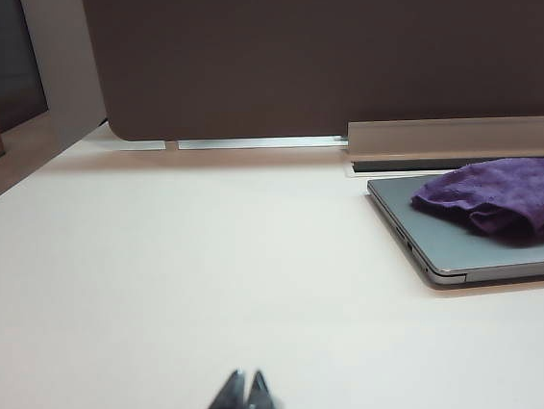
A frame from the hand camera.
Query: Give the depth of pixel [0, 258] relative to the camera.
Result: 48 cm.
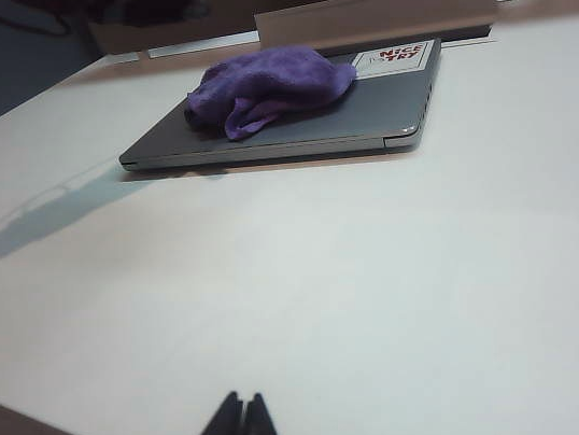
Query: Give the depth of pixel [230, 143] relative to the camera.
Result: 49 cm.
